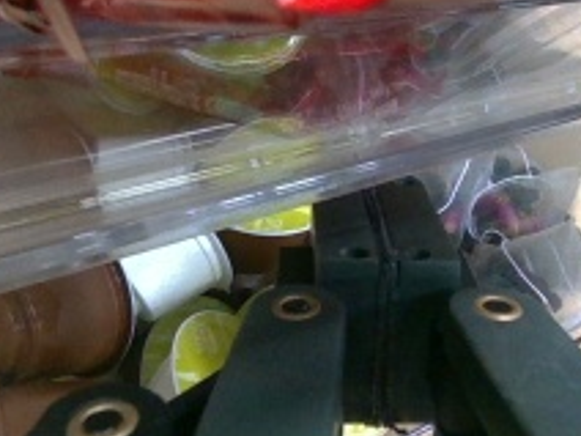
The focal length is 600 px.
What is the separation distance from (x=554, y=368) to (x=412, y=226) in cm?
3.7

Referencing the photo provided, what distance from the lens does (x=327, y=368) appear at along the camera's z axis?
0.066m

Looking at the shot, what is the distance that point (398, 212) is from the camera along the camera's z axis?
10.1cm

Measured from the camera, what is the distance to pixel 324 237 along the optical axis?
0.094 metres

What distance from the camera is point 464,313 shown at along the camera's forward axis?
7.4 cm

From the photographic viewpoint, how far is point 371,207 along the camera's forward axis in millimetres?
103

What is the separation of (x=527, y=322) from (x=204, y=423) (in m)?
0.041

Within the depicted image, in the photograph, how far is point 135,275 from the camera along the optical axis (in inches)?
6.95

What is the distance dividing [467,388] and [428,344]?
0.015 metres

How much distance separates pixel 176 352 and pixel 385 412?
9.0 centimetres

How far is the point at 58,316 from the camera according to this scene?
163 millimetres

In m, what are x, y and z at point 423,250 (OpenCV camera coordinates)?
(0.020, 0.005, 0.087)

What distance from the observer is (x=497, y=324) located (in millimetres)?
72

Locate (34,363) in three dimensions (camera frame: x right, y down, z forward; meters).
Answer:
(-0.067, 0.038, 0.160)

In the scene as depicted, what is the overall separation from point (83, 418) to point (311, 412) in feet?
0.075

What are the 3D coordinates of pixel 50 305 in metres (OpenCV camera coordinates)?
(-0.064, 0.024, 0.162)

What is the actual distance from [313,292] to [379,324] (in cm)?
1.1

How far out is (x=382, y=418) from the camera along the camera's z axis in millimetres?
87
